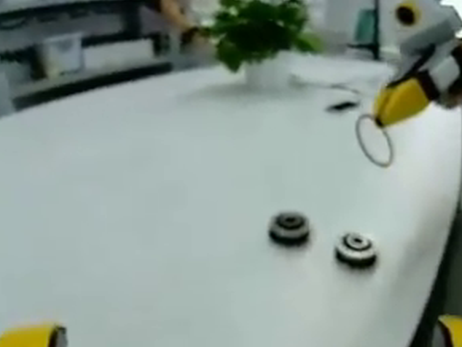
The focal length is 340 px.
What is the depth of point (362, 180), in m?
0.460
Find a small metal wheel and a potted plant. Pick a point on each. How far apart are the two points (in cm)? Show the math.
Small metal wheel: pixel (289, 226), depth ≈ 33.0 cm
Potted plant: pixel (254, 31), depth ≈ 89.7 cm
Difference in the image plane ≈ 44.8 cm
Depth difference = 89.7 - 33.0 = 56.7 cm
Straight-line distance = √(difference in the image plane² + depth difference²) = √(44.8² + 56.7²) = 72.3 cm
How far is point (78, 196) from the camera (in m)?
0.426
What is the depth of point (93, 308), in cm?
24.9
